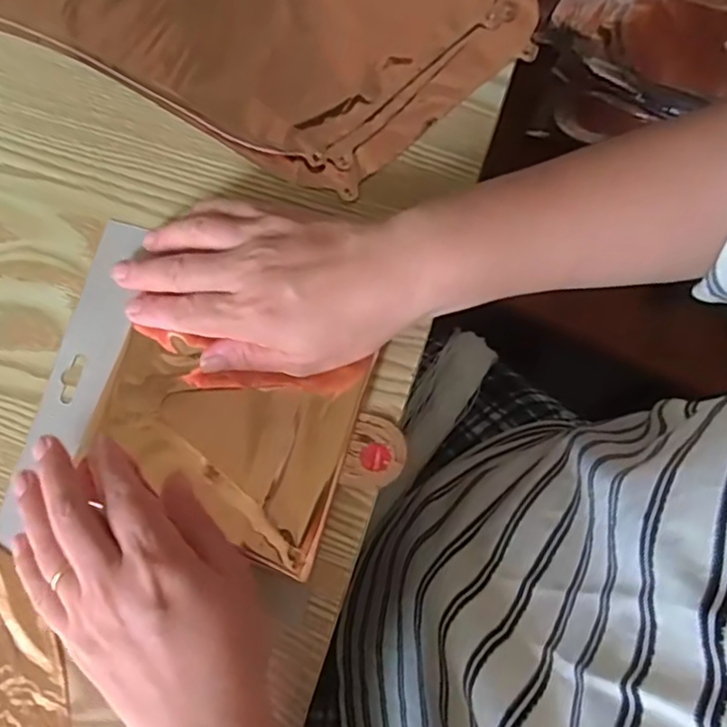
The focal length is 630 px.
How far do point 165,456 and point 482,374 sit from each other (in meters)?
0.337

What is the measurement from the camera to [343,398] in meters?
0.345

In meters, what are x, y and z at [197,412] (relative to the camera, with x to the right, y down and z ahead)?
(-0.090, 0.027, 0.330)

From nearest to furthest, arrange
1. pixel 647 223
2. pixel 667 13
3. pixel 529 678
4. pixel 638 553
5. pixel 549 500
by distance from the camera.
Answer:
pixel 638 553, pixel 529 678, pixel 647 223, pixel 549 500, pixel 667 13

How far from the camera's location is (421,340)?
1.190ft

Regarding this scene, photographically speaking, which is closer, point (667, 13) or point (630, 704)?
point (630, 704)

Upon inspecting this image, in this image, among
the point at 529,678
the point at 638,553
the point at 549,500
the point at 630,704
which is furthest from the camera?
the point at 549,500

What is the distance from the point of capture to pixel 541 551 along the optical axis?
1.148ft

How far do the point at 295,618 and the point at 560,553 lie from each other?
0.141m

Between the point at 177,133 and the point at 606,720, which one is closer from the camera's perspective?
the point at 606,720

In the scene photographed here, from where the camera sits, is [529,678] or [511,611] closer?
[529,678]

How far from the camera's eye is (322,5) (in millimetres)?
421

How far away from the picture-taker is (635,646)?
0.792 feet

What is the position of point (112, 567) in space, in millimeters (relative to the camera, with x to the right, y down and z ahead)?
(-103, 84, 245)

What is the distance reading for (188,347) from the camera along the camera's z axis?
34.1cm

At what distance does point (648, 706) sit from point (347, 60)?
1.231ft

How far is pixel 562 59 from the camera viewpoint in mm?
736

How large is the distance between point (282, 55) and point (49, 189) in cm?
16.9

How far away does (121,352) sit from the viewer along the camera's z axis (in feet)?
1.106

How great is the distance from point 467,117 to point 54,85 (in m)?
0.256

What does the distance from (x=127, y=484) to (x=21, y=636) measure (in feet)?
0.352

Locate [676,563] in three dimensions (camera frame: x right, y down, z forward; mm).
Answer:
(110, 72, 238)

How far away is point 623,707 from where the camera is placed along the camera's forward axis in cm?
22.7
